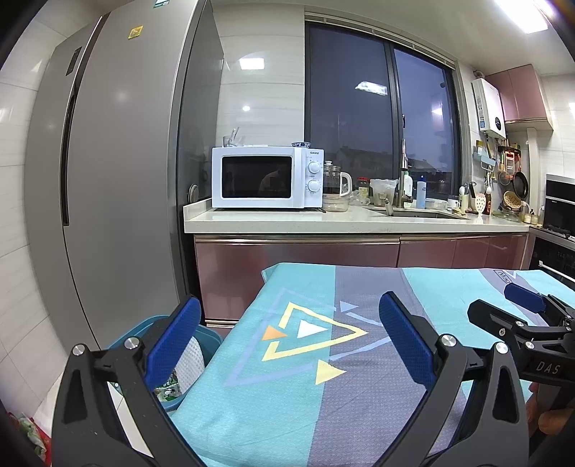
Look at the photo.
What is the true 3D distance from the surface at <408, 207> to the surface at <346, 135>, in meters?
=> That's roughly 0.602 m.
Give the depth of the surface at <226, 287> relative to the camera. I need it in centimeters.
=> Looks like 71.1 cm.
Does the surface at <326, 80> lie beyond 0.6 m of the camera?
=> Yes
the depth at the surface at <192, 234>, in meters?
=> I'd say 0.710 m.
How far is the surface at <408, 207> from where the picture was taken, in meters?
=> That's 1.229 m.
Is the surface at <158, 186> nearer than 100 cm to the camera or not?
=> Yes
